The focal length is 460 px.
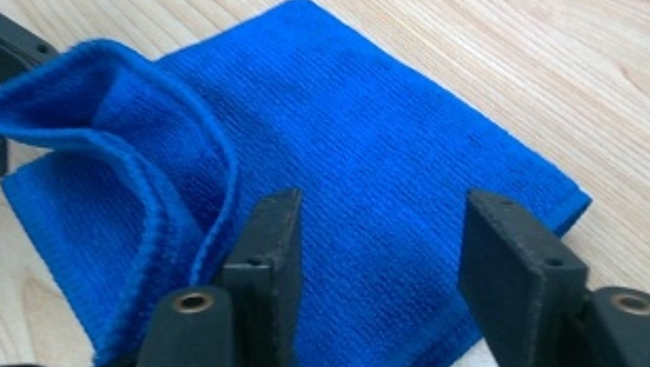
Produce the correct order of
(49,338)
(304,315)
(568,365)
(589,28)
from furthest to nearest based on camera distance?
(589,28) → (49,338) → (304,315) → (568,365)

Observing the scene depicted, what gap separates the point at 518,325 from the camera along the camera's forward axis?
0.070 metres

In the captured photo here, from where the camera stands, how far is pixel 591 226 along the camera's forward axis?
0.503 feet

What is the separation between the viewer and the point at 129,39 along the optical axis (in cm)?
22.6

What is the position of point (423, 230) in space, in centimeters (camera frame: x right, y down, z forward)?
(2.8, 1.4, 12.9)

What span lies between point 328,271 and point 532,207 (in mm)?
58

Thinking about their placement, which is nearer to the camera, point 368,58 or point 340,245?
point 340,245

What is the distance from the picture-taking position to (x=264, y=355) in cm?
6.8

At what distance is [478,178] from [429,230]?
2.4cm

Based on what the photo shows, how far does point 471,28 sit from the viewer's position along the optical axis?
211 millimetres

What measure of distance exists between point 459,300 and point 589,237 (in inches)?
2.54

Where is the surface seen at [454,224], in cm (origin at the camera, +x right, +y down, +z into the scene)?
(3.7, 1.2, 12.9)

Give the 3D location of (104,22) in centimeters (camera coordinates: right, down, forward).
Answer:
(-10.9, -8.0, 23.4)

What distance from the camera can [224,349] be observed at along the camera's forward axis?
5.5 cm

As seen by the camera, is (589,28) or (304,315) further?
(589,28)

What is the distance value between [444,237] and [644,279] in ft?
0.239

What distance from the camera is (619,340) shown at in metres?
0.054

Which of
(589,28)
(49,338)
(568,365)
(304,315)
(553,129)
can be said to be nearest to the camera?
(568,365)

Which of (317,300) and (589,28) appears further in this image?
(589,28)

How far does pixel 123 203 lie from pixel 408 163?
0.089 meters

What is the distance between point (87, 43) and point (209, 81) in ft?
0.139

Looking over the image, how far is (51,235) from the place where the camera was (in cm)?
14.4

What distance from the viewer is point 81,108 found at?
0.141 metres
